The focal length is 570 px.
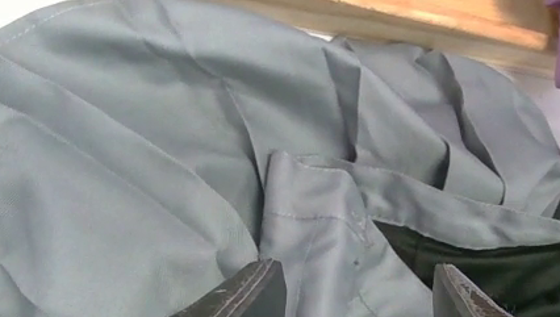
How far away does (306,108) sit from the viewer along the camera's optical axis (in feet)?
1.21

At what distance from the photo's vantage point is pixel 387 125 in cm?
34.9

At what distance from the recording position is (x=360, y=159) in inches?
14.36

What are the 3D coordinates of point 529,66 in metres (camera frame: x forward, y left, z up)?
(0.518, -0.235, 0.088)

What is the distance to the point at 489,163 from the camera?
0.38 metres

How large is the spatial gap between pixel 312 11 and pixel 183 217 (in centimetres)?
16.9

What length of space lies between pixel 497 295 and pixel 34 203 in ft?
0.93

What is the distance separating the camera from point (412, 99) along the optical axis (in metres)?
0.42

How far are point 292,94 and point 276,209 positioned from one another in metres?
0.07

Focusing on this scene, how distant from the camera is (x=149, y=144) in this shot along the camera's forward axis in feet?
1.03

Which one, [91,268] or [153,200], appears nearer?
[91,268]

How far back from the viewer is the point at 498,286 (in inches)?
14.39

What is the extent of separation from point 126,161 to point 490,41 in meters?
0.31

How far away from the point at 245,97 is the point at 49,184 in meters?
0.13

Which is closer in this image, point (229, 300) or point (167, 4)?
point (229, 300)

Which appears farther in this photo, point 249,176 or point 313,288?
point 249,176

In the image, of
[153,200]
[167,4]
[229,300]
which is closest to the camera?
[229,300]

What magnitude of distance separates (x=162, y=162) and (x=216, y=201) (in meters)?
0.03

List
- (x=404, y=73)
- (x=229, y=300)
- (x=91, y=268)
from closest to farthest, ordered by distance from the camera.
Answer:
(x=229, y=300), (x=91, y=268), (x=404, y=73)

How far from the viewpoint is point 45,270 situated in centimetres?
27.3

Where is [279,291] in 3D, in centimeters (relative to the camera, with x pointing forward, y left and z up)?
(14.2, 0.0, -3.3)

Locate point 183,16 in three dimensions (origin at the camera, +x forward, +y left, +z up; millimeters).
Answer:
(336, 51, 78)

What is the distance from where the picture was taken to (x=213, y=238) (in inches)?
12.23
